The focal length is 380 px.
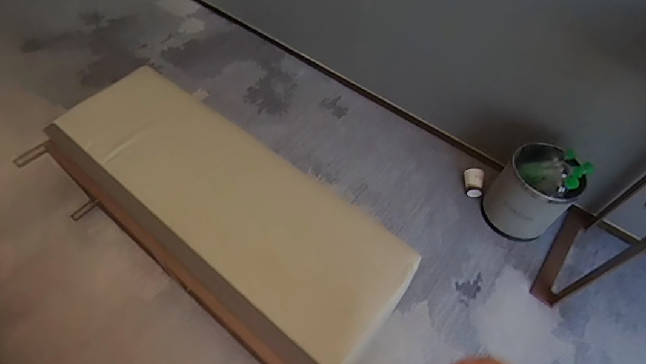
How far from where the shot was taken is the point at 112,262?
126.2cm

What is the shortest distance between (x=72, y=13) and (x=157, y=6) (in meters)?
0.404

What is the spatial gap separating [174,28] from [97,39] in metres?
0.357

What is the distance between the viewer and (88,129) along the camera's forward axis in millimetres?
1028

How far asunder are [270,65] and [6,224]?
1176 mm

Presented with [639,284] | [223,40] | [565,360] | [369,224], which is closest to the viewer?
[369,224]

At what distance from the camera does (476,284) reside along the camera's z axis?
1277 mm

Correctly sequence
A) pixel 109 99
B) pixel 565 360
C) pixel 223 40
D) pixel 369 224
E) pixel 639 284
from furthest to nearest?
1. pixel 223 40
2. pixel 639 284
3. pixel 565 360
4. pixel 109 99
5. pixel 369 224

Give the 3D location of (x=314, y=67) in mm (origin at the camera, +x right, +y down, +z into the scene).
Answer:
(-39, -541, 1820)

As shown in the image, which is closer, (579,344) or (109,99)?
(109,99)

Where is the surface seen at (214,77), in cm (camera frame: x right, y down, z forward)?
(-49.0, -46.8, 173.1)

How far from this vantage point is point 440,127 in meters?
1.648

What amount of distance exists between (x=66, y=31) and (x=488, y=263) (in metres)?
2.221

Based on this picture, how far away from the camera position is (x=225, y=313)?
2.740ft

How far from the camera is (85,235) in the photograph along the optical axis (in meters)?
1.284

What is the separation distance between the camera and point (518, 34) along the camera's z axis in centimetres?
102.0

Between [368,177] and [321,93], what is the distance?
0.472 meters

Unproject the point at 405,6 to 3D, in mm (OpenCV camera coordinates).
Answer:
(289, -611, 1343)

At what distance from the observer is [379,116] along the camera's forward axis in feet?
5.604

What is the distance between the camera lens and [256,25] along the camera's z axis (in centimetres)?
199.1

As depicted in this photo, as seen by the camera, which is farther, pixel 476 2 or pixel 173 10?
pixel 173 10

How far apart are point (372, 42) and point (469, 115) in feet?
1.647

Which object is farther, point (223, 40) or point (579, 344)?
point (223, 40)
